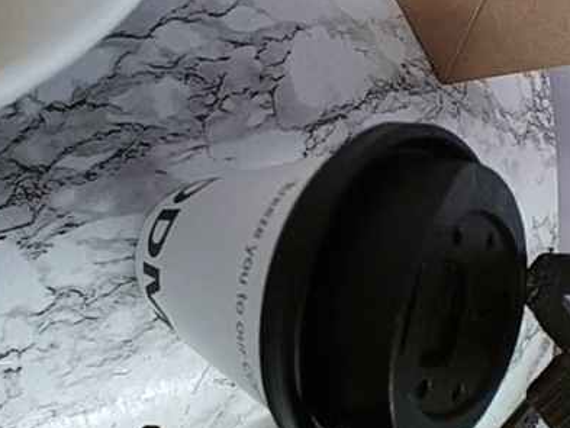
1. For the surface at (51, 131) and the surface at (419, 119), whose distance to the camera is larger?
the surface at (419, 119)
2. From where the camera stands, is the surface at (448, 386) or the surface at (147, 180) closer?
the surface at (448, 386)
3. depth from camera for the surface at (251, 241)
10.0 centimetres
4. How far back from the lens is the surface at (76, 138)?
16.4 centimetres
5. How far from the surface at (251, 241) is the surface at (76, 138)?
10.0 centimetres
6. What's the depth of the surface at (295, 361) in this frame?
8.9 centimetres
